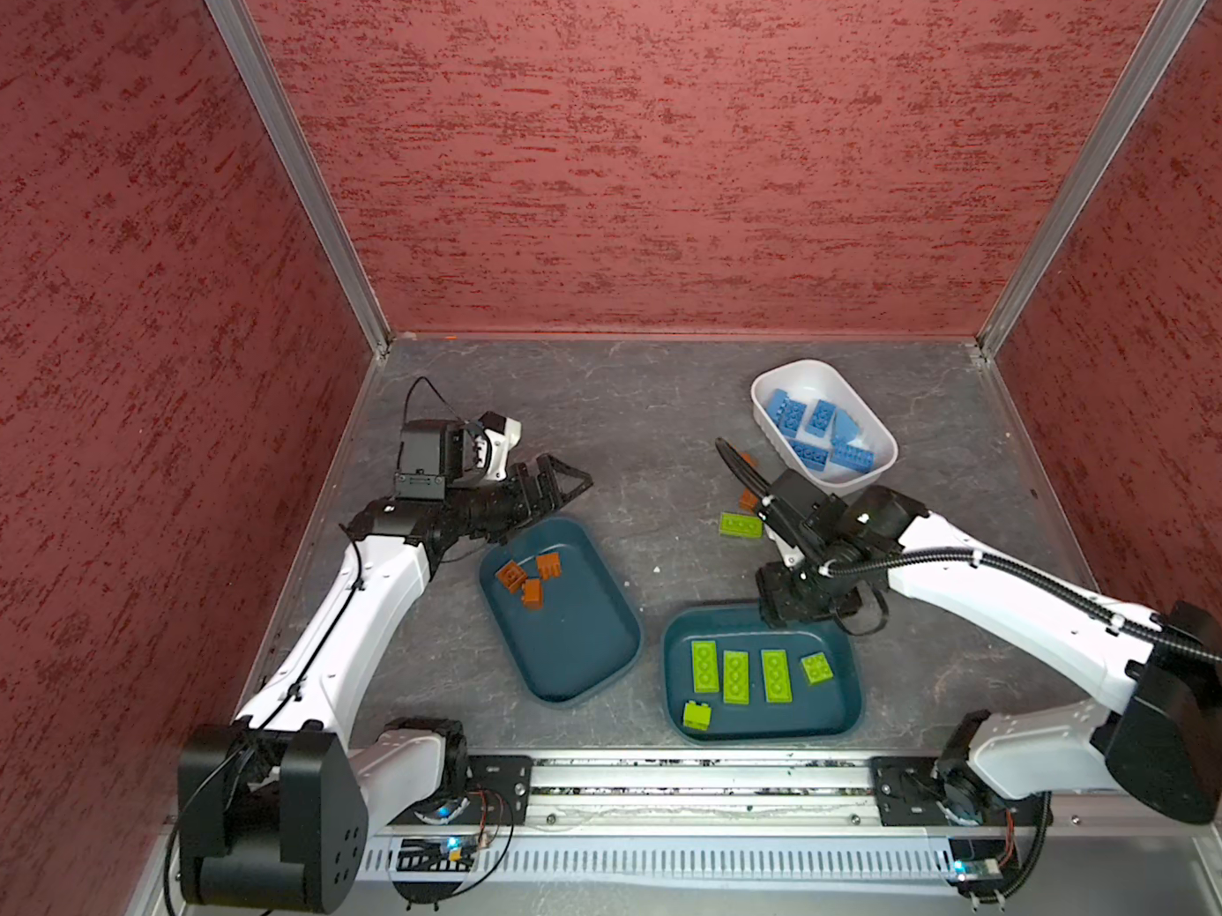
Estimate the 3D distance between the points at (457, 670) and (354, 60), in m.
0.844
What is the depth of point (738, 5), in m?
0.822
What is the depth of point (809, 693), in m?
0.826
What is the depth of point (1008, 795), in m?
0.620
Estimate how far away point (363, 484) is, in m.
1.033
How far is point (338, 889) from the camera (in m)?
0.415
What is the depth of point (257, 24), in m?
0.848
